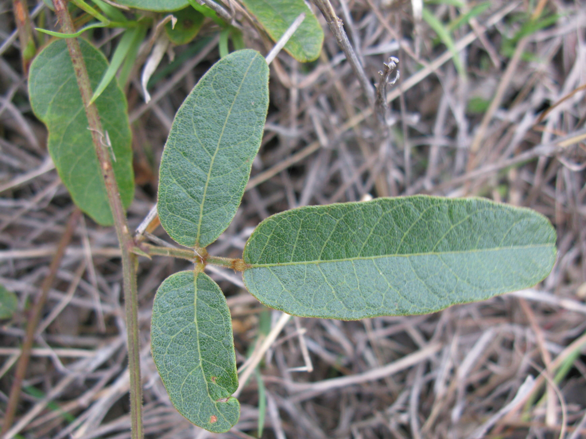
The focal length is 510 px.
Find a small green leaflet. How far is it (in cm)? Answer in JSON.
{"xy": [394, 257], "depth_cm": 9.0}
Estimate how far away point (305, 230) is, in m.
0.089
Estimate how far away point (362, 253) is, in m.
0.090
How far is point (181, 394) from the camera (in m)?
0.085
